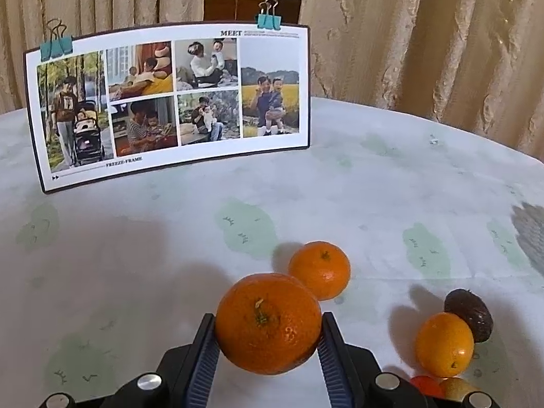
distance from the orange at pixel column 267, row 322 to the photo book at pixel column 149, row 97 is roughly 255 mm
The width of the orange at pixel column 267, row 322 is 37 mm.
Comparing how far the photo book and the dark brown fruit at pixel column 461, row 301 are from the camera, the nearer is the dark brown fruit.
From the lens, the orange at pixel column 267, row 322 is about 101 mm away.
